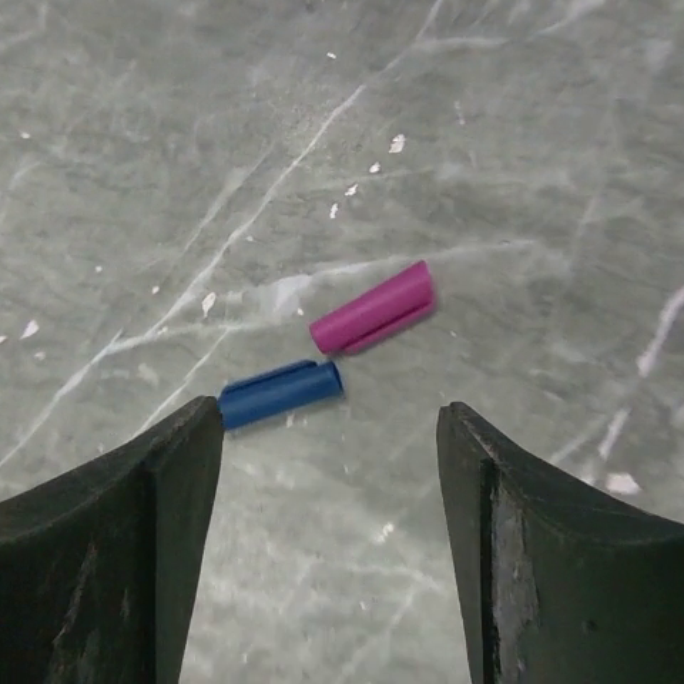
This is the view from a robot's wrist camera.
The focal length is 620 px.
The blue cap at column 302, row 384 is, relative to the gripper in this image, on the left.
The sideways direction that takes the gripper away from the magenta cap at column 394, row 305 is left.
